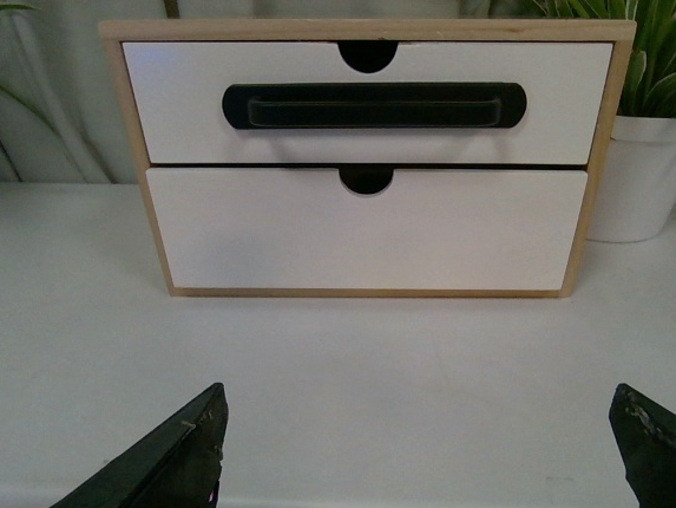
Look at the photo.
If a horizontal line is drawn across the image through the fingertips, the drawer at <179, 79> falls above it.
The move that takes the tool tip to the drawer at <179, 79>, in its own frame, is 13.8 centimeters to the left, 3.4 centimeters up and 26.7 centimeters forward.
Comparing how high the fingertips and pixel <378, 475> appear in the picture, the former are higher.
